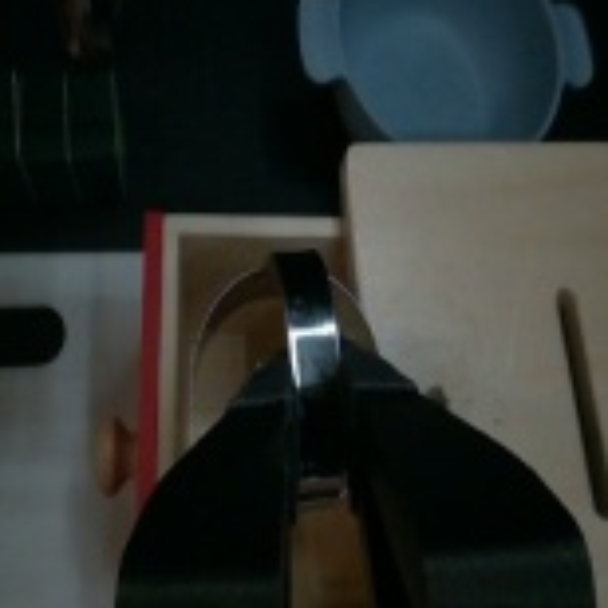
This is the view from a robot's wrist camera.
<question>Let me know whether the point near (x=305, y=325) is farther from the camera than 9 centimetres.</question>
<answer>Yes</answer>
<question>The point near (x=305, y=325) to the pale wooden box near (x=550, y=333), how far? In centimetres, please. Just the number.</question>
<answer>9.5</answer>
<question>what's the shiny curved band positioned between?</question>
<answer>the two dark gripper jaws</answer>
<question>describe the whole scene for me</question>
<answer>A dim view past two dark gripper jaws, with a shiny metal band between them over an open wooden drawer with a red front edge. A pale wooden surface with a slot is on the right, and a blue-grey pot-shaped container with side handles is at the top. The background is mostly black, with a pale surface at the left.</answer>
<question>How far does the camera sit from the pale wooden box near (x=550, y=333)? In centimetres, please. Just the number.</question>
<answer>18.4</answer>
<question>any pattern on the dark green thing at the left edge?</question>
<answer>It has thin, pale lines running roughly up and down across it.</answer>
